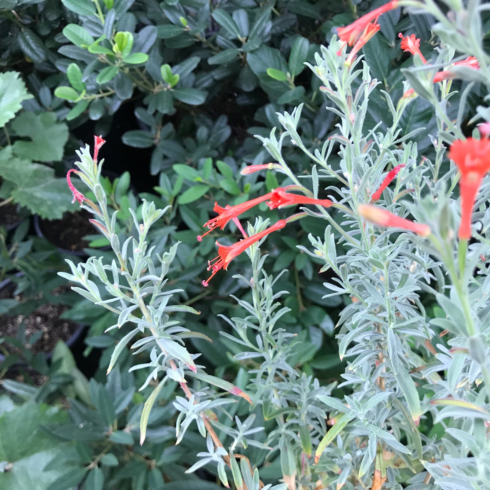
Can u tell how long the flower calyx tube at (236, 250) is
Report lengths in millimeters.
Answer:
approx. 43 millimetres
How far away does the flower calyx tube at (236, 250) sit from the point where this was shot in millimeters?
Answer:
approx. 241 millimetres
